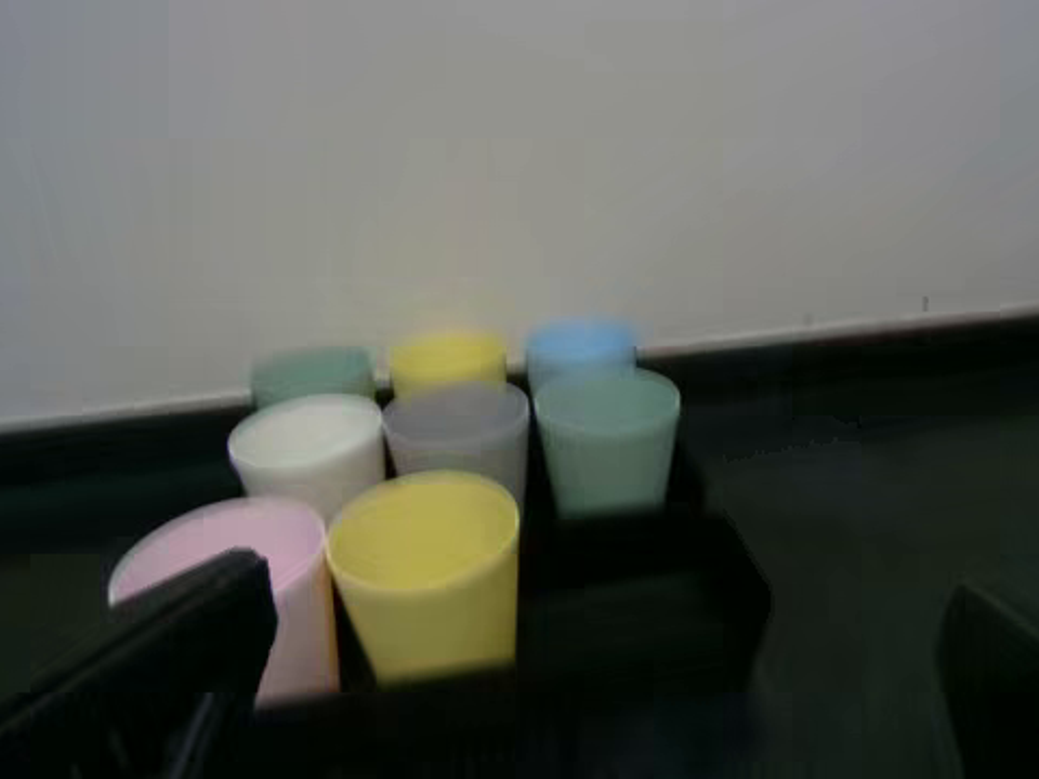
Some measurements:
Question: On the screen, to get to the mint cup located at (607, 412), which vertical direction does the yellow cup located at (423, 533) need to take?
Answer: up

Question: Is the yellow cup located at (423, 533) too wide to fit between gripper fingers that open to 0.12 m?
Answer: no

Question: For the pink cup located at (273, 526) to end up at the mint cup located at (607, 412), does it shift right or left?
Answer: right

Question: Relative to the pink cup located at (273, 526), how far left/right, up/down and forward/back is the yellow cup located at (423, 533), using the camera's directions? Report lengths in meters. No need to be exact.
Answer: right by 0.06 m, down by 0.01 m, forward by 0.01 m

